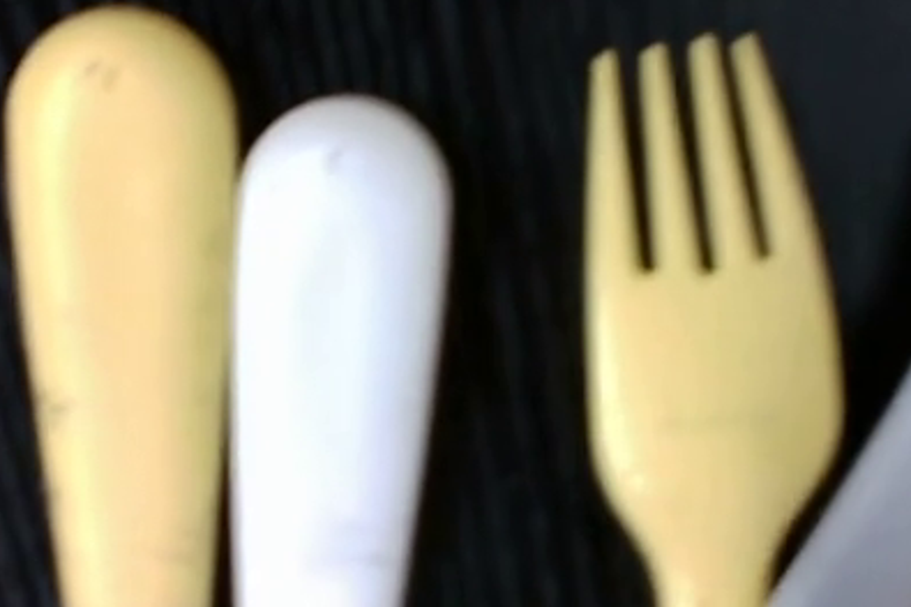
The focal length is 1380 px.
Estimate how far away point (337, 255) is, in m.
0.139
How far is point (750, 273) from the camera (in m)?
0.148
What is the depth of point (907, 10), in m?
0.149
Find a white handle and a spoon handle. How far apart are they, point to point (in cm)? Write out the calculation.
White handle: pixel (344, 197), depth ~ 13.8 cm
Spoon handle: pixel (118, 98), depth ~ 13.5 cm
Difference in the image plane ~ 2.4 cm
Depth difference = 13.8 - 13.5 = 0.3 cm
Total distance = sqrt(difference in the image plane**2 + depth difference**2) = sqrt(2.4**2 + 0.3**2) = 2.4 cm
